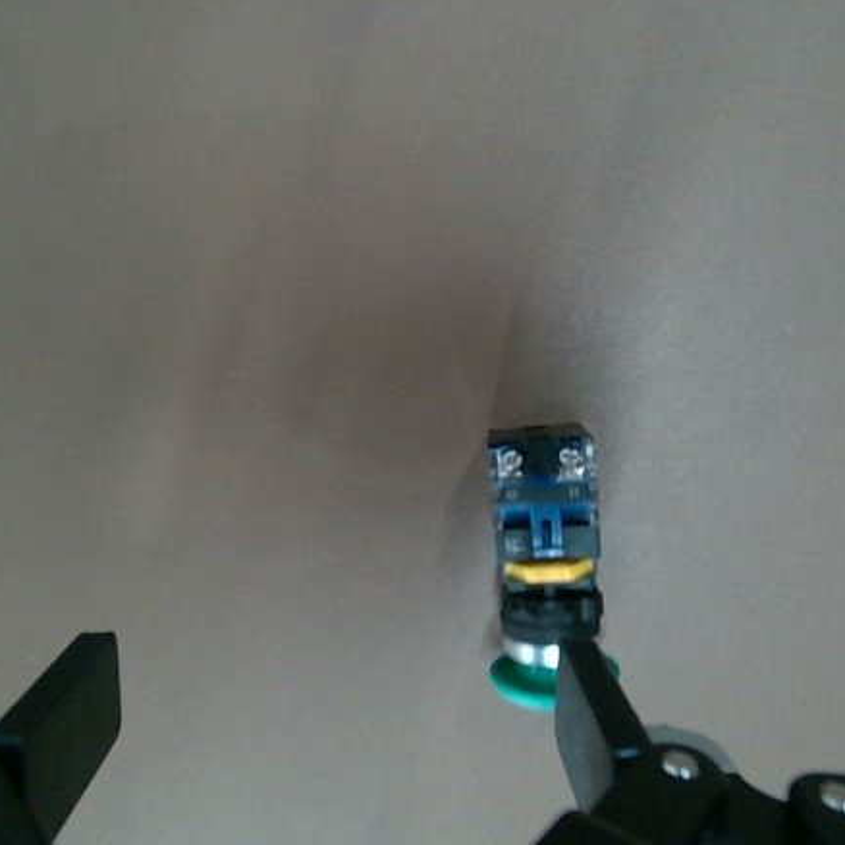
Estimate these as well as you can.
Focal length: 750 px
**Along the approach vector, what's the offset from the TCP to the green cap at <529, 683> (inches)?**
1.8

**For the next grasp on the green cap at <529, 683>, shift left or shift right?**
right

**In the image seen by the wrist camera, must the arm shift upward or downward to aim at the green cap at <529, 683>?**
down

